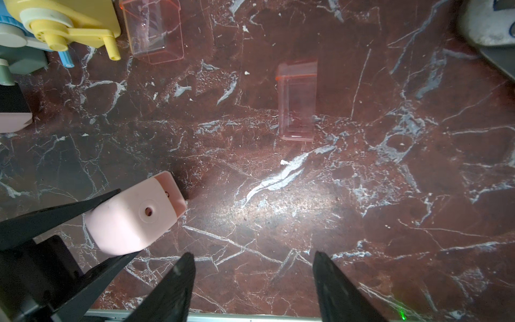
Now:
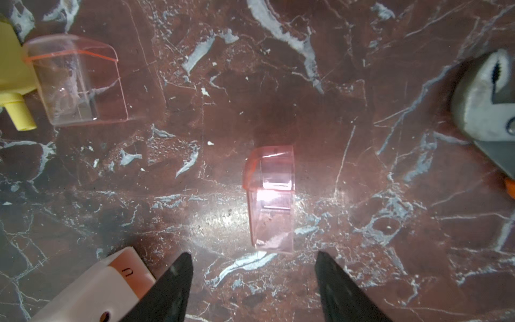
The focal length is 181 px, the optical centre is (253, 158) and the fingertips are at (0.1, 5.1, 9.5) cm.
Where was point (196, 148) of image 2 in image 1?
[235, 78]
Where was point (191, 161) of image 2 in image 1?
[230, 90]
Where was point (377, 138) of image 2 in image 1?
[390, 58]
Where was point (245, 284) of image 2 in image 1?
[268, 204]
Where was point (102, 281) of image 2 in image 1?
[148, 184]
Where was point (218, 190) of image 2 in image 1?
[251, 114]
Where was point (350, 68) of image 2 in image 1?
out of view
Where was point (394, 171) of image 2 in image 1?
[406, 89]
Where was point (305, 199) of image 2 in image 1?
[325, 120]
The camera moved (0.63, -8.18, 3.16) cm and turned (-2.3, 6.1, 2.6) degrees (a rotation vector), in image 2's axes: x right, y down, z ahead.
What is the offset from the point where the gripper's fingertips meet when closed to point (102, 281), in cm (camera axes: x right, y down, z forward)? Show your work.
Same point in image 1: (148, 184)
Lens distortion: small
With the camera's turn undone = (148, 184) rotated by (2.3, -6.1, -2.6) degrees = (122, 184)
Disparity in y = 184 - 281 = -97 px
Pixels from centre = 184 - 158 = 26 px
Depth = (focal length × move down - pixels from centre × move ahead) / disparity = (181 × (-8.18) - 26 × 3.16) / (-97) = (-1480.58 - 82.16) / (-97) = -1562.74 / (-97) = 16.1 cm
Right of the camera ≈ -13.5 cm
Down from the camera ≈ 10.2 cm
Offset = (right, down, depth) - fingertips = (-13.5, 10.2, 16.1) - (0.1, 5.1, 9.5) = (-13.6, 5.1, 6.6) cm
Between the fingers? no
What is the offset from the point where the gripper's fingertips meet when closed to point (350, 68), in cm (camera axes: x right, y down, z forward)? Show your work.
Same point in image 1: out of view, so can't triangulate
Depth by eye ≈ 13.2 cm
Right of the camera ≈ 7.1 cm
Down from the camera ≈ -6.1 cm
Offset = (right, down, depth) - fingertips = (7.1, -6.1, 13.2) - (0.1, 5.1, 9.5) = (7.0, -11.2, 3.7) cm
Between the fingers? no
